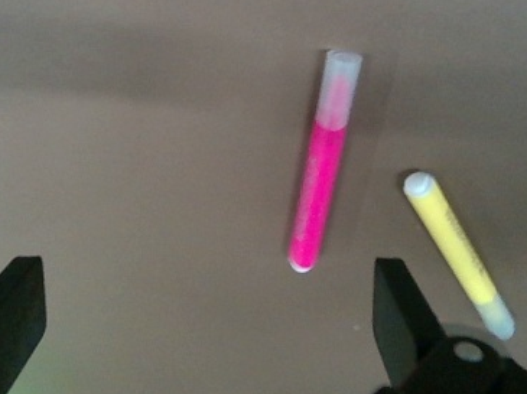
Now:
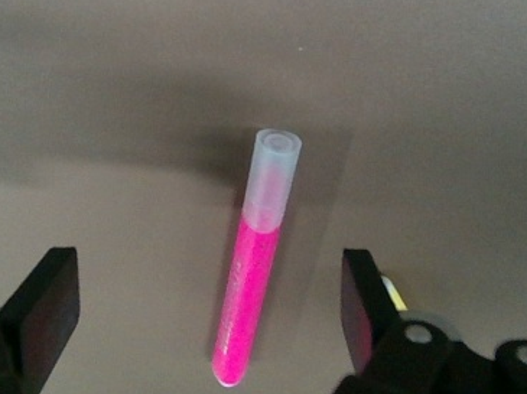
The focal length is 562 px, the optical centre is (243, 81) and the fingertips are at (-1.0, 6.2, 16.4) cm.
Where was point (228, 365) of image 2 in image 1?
[304, 252]
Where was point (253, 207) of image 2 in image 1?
[325, 110]
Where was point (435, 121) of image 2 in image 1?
[463, 40]
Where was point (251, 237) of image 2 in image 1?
[323, 135]
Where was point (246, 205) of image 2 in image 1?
[319, 109]
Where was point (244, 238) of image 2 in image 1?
[317, 136]
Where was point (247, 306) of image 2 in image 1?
[320, 195]
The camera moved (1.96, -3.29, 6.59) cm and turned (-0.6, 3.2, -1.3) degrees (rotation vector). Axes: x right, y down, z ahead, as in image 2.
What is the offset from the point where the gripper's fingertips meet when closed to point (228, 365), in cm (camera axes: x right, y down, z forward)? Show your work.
Match in image 1: (304, 252)
Lens distortion: small
Without the rotation = (304, 252) rotated by (0.6, -3.2, 1.3) degrees = (268, 246)
Disparity in y = 246 - 365 = -119 px
Pixels from centre = 246 - 81 = 165 px
Depth = (focal length · move down - pixels from centre · move ahead) / disparity = (562 · (-3.29) - 165 · 6.59) / (-119) = (-1848.98 - 1087.35) / (-119) = -2936.33 / (-119) = 24.7 cm
Right of the camera = (x - centre x) · depth / focal length = (228 - 243) · 24.7 / 562 = -0.7 cm
Down from the camera = (y - centre y) · depth / focal length = (365 - 81) · 24.7 / 562 = 12.5 cm
From the fingertips = (right, down, depth) - fingertips = (-0.7, 12.5, 24.7) - (-1.0, 6.2, 16.4) = (0.3, 6.3, 8.3) cm
If I closed now, would that point be between the fingertips? no
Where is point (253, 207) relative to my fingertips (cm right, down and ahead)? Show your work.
Match in image 1: (325, 110)
Lens distortion: small
Without the rotation = (325, 110) rotated by (0.6, -3.2, 1.3) degrees = (293, 105)
Disparity in y = 105 - 207 = -102 px
Pixels from centre = 105 - 81 = 24 px
Depth = (focal length · move down - pixels from centre · move ahead) / disparity = (562 · (-3.29) - 24 · 6.59) / (-102) = (-1848.98 - 158.16) / (-102) = -2007.14 / (-102) = 19.7 cm
Right of the camera = (x - centre x) · depth / focal length = (253 - 243) · 19.7 / 562 = 0.4 cm
Down from the camera = (y - centre y) · depth / focal length = (207 - 81) · 19.7 / 562 = 4.4 cm
From the fingertips = (right, down, depth) - fingertips = (0.4, 4.4, 19.7) - (-1.0, 6.2, 16.4) = (1.4, -1.8, 3.3) cm
If I closed now, would that point be between the fingertips? no
